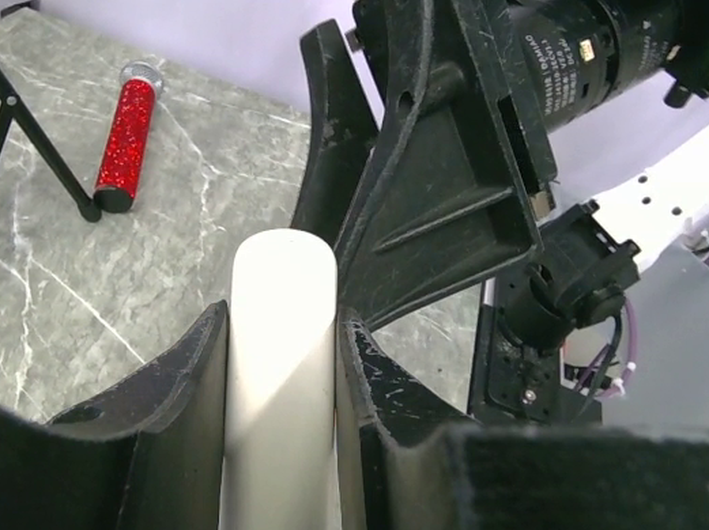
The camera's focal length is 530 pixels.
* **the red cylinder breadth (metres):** 0.038
